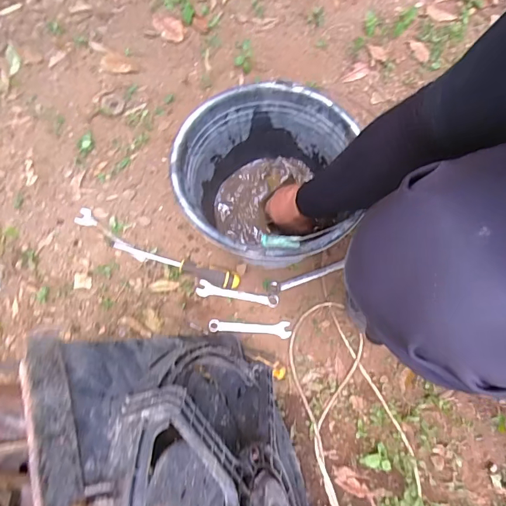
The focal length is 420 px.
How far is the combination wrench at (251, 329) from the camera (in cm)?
73.5
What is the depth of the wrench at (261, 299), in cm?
75.5
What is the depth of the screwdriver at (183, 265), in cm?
74.0
